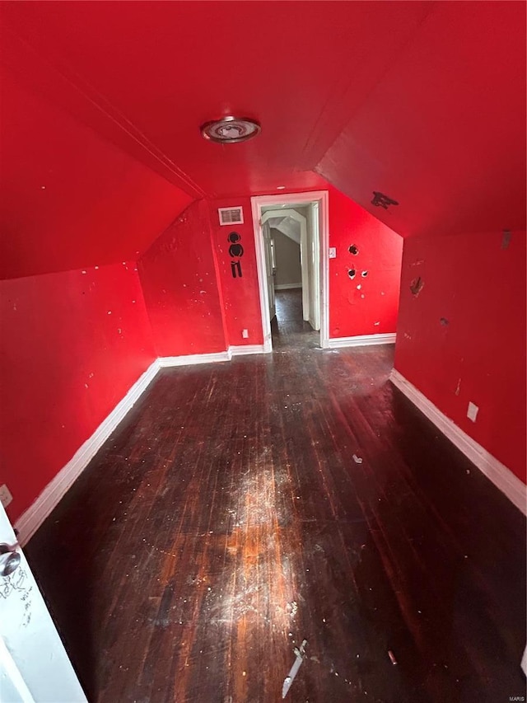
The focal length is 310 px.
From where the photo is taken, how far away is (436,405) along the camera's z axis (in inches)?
90.7

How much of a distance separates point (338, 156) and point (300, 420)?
1.85 m

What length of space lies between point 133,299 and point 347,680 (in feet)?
10.9

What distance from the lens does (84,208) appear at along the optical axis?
5.76ft

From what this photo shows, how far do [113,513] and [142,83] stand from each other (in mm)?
2024

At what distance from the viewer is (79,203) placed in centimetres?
167

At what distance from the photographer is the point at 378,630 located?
3.79 feet

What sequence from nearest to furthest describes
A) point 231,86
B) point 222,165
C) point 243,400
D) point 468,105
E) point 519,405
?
1. point 468,105
2. point 231,86
3. point 519,405
4. point 222,165
5. point 243,400

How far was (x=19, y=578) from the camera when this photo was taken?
71 centimetres

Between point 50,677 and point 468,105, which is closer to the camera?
point 50,677

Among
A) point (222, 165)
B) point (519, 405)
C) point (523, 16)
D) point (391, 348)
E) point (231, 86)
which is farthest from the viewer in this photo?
point (391, 348)

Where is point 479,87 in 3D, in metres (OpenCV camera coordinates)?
(0.61, -0.75, 0.88)

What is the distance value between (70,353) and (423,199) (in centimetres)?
245

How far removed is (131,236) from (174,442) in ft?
5.96

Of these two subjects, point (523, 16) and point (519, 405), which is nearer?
point (523, 16)

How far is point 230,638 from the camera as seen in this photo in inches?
45.8

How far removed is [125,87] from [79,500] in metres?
2.09

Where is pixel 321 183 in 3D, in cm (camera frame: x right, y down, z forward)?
(60, -173, 318)

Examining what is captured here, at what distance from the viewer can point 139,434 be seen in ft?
8.20

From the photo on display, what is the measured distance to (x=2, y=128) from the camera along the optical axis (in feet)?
3.34

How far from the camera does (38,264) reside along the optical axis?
73.0 inches

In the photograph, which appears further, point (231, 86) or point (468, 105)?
point (231, 86)

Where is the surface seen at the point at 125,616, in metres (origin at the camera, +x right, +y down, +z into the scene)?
(-0.56, 1.08, 1.26)
